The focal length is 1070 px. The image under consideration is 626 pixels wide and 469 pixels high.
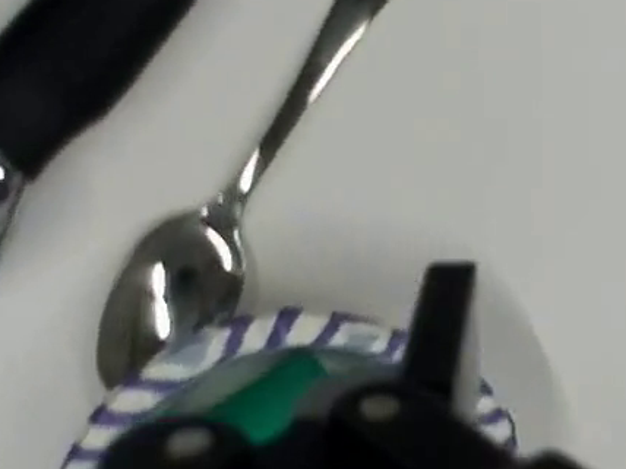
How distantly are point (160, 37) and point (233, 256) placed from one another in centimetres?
7.3

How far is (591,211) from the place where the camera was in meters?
0.37

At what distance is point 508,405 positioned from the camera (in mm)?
389

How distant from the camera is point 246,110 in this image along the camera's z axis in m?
0.35

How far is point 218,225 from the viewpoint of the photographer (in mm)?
357

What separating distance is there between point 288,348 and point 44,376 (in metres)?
0.09

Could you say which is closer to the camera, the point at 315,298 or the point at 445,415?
the point at 445,415

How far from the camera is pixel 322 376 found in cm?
34.8

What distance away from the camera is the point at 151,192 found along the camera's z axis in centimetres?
35.9

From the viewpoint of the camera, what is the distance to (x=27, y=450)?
1.247 ft

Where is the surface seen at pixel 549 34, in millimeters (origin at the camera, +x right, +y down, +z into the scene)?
(79, -68, 354)

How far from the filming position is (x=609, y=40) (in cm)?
35.5

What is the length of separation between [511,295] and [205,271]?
0.10m

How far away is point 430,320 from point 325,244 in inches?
9.15

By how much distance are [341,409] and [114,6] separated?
0.748ft

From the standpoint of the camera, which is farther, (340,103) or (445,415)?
(340,103)

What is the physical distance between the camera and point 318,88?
35.3cm

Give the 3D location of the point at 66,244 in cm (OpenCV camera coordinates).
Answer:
(-7.4, 0.3, 36.2)

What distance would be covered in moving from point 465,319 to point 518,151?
0.23 meters

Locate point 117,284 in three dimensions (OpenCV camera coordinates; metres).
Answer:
(-0.058, 0.015, 0.356)
